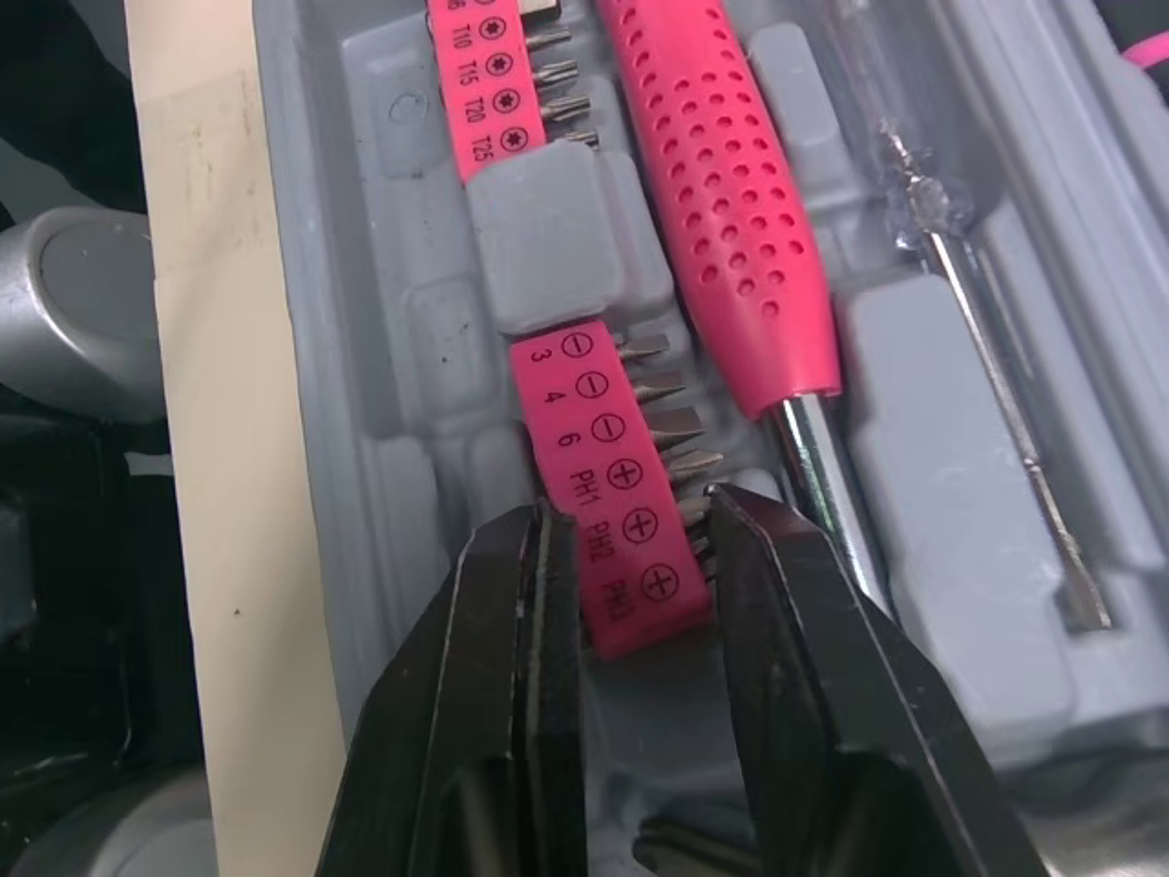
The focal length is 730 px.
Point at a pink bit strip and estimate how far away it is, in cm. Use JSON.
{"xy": [614, 439], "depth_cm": 10.6}
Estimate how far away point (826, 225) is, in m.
0.118
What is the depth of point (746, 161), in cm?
11.1
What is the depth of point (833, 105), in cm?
12.1
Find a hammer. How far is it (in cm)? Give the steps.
Position in the image: (722, 203)
Edge pixels: (691, 317), (826, 276)
Size in the image = √((826 − 691)² + (317 − 276)²) = 141 px
Actual size ≈ 2.1 cm
Distance = focal length × actual size ÷ size in the image = 730 × 2.1 ÷ 141 = 10.9 cm
